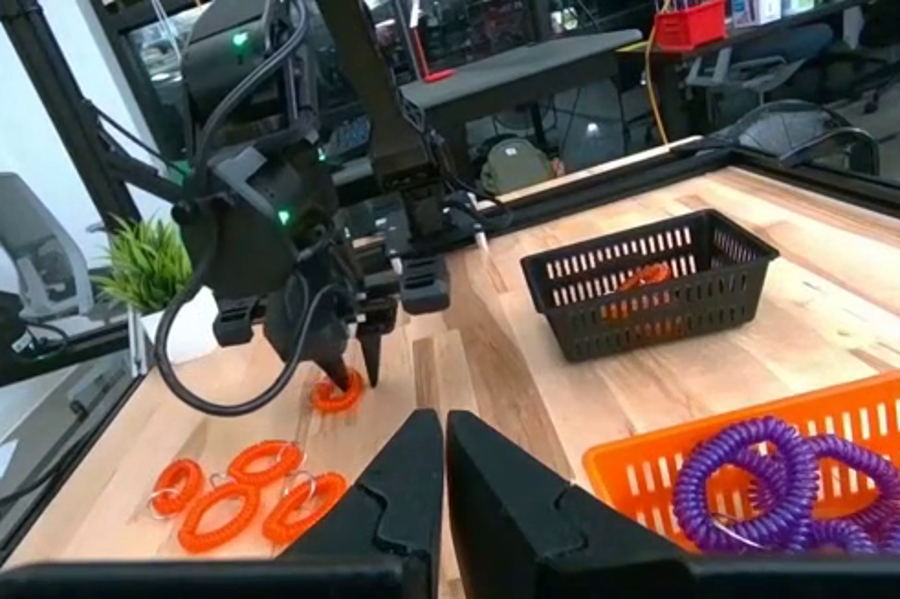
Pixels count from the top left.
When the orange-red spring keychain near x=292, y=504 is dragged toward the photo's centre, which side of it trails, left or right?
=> left
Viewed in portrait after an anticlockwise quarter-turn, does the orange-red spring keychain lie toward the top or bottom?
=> bottom
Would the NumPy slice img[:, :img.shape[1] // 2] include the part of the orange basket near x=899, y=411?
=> no
